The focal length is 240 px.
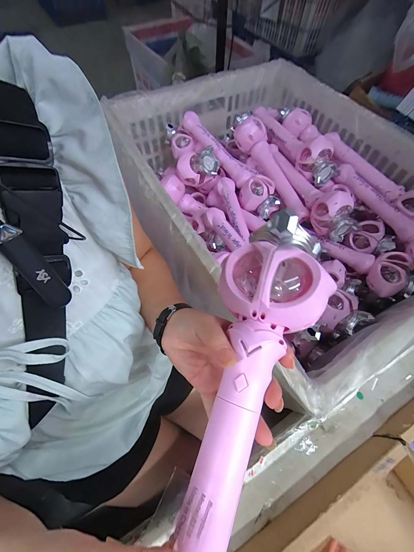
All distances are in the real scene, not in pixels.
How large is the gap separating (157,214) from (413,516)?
561 millimetres

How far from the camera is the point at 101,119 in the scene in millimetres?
170

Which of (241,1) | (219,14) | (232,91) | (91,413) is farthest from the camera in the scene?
(241,1)

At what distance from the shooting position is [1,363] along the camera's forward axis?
17.3 centimetres

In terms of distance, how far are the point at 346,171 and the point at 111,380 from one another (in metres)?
0.73

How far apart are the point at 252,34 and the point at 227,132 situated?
1057 millimetres

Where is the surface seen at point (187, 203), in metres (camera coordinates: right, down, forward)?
(-0.056, -0.206, 0.690)

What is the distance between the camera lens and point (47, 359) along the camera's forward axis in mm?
210

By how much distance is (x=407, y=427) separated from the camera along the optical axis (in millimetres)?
278

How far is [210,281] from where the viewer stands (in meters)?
0.40

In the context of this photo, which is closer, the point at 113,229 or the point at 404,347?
the point at 113,229

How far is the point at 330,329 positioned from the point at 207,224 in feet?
1.16

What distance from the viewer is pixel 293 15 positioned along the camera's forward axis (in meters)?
1.17

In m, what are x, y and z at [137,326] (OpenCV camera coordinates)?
(-0.081, 0.059, 0.283)

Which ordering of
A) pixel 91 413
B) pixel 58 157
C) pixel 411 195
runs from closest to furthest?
pixel 58 157 < pixel 91 413 < pixel 411 195

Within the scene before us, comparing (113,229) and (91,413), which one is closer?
(113,229)

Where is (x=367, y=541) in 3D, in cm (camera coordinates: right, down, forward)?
(17.8, 29.4, 26.9)

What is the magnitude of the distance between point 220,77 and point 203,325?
2.572 ft

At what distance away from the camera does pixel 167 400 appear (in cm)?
48.1

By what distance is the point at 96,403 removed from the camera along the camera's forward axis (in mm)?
312

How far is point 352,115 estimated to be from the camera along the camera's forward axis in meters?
0.64

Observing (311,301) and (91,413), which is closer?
(311,301)

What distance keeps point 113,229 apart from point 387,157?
2.505ft
